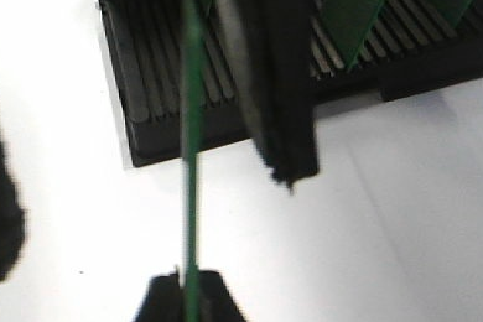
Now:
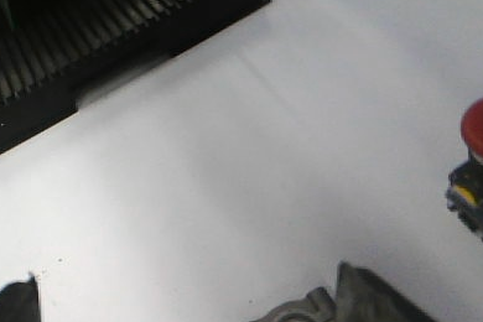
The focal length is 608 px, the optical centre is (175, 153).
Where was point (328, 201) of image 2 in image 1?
out of view
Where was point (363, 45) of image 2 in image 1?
out of view
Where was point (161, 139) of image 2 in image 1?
[363, 202]
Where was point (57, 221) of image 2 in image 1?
[231, 263]
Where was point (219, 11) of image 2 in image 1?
[453, 65]
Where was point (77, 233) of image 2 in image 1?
[253, 286]
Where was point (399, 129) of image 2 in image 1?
out of view
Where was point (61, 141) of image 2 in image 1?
[242, 166]
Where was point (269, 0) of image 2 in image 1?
out of view
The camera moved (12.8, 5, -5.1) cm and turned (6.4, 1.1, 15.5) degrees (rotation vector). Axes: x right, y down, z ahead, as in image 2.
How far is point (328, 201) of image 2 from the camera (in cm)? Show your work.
Same point in image 1: out of view, so can't triangulate
Depth ≈ 36.4 cm
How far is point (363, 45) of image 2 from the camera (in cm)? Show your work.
Same point in image 1: out of view, so can't triangulate
Depth ≈ 42.6 cm
